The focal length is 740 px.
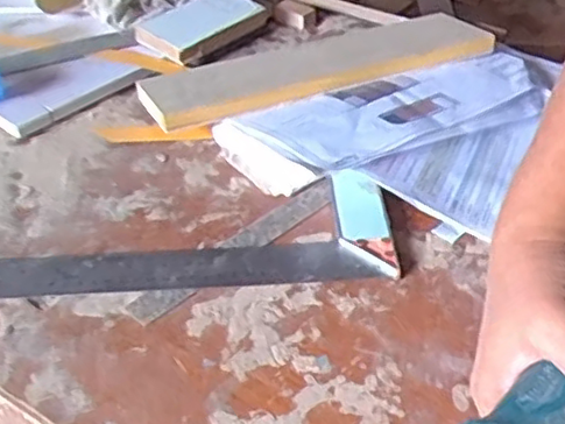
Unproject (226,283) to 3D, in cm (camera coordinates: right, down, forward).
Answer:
(-3.9, 5.0, 51.4)

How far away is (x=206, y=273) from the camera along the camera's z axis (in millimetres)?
518

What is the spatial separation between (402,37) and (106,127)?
0.968 feet

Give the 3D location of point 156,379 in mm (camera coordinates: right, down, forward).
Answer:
(-78, 103, 457)

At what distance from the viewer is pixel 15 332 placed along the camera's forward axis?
1.576ft

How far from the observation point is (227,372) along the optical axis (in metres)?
0.461

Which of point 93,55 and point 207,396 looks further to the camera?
point 93,55

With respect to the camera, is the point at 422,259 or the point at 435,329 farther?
the point at 422,259

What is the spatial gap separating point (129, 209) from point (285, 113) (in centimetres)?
15.3

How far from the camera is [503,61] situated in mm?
718

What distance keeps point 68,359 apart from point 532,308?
0.918ft

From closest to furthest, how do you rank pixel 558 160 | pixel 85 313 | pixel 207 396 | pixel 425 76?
1. pixel 558 160
2. pixel 207 396
3. pixel 85 313
4. pixel 425 76

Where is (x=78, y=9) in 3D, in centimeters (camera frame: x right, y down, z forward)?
(-21.5, -21.3, 78.1)

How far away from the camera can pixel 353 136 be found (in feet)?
1.923

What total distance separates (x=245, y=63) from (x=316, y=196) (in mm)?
179

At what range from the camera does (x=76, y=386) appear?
450 millimetres

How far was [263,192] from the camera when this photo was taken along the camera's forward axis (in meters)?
0.593

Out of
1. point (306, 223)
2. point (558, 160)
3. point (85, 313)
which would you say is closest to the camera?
point (558, 160)

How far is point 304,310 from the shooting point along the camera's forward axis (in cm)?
50.0

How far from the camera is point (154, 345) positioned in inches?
18.78

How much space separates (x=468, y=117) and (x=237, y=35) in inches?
10.45

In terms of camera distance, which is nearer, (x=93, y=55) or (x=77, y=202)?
(x=77, y=202)

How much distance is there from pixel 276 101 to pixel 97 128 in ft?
0.532
